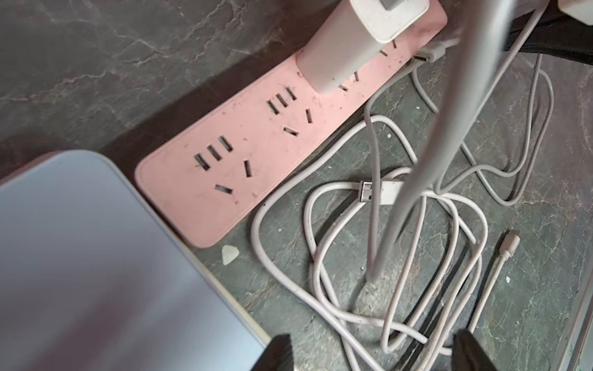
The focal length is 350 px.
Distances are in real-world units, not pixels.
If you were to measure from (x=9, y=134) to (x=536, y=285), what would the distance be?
350 mm

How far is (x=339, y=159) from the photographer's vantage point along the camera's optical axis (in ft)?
0.737

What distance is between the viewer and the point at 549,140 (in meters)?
0.317

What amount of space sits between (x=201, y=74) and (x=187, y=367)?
130 mm

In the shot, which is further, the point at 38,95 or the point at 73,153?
the point at 38,95

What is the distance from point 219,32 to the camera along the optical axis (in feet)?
0.684

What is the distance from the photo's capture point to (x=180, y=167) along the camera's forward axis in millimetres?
165

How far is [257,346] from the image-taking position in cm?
16.0

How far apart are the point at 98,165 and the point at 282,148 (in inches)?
2.88

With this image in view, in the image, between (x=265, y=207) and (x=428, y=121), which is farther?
(x=428, y=121)

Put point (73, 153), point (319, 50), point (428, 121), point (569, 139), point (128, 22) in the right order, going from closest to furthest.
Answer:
1. point (73, 153)
2. point (319, 50)
3. point (128, 22)
4. point (428, 121)
5. point (569, 139)

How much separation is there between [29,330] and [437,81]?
265mm

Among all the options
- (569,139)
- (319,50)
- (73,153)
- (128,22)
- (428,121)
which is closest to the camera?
(73,153)

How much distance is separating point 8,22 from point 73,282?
113 millimetres

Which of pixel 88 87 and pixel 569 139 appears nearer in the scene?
pixel 88 87

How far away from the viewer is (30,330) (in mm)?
136

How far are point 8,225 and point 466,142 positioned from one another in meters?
0.269

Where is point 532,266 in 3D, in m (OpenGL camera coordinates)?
(0.202, -0.066, -0.277)

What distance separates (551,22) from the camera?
0.596 feet

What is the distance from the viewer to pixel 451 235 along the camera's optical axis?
0.250 m

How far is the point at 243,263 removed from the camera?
0.196 meters

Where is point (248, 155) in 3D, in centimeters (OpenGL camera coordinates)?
(-2.1, 1.4, -17.5)

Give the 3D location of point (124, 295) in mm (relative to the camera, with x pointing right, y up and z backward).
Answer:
(-58, -35, -146)
